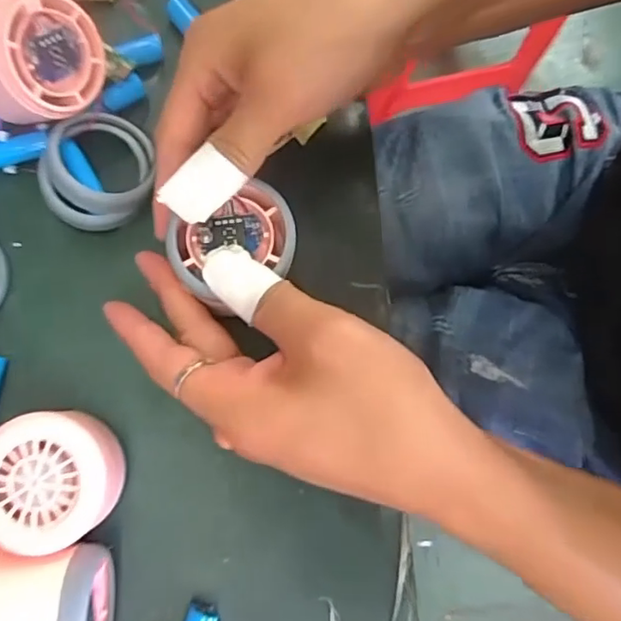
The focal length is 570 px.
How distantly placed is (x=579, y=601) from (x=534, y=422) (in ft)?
0.717

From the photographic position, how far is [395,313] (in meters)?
0.490

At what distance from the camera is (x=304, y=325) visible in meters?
0.217

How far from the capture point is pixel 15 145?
0.946 ft

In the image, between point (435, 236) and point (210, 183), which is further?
point (435, 236)

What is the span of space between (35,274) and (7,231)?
31 millimetres

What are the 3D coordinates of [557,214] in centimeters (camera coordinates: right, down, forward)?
(17.3, -7.1, 44.9)

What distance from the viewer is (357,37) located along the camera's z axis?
223 millimetres

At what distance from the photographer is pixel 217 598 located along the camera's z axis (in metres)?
0.272

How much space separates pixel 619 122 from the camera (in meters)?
0.468

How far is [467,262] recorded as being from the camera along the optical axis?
1.521 ft

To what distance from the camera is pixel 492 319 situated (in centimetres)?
45.0

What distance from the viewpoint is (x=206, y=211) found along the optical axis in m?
0.244

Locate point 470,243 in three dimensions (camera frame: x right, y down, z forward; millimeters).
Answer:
(115, -51, 453)

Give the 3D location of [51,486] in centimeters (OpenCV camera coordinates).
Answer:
(-10.9, 7.4, 22.3)

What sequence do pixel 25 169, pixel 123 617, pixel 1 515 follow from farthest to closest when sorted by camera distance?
pixel 25 169 → pixel 123 617 → pixel 1 515

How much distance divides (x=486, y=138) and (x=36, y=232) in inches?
12.56

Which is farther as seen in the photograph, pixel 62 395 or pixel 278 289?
pixel 62 395

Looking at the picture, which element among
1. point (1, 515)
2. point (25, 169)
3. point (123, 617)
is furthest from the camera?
point (25, 169)

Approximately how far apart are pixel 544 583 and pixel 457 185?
27.9cm

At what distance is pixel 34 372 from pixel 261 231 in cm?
14.1

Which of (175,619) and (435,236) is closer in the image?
(175,619)

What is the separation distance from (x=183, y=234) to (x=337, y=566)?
6.92 inches
